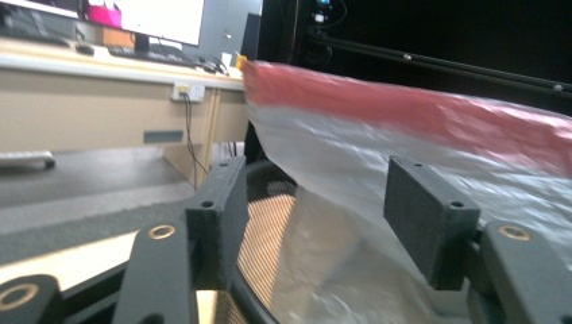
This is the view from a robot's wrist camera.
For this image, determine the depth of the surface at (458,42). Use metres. Roughly 1.07 m from the viewpoint.
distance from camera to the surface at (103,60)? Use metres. 1.29 m.
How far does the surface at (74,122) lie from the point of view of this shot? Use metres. I'd say 1.26 m.
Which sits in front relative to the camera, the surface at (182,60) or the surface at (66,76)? Closer: the surface at (66,76)
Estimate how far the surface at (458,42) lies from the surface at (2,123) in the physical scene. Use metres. They're about 1.75 m apart.
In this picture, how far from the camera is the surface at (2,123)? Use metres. 1.11 m.
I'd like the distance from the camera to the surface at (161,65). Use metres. Maybe 1.53 m.
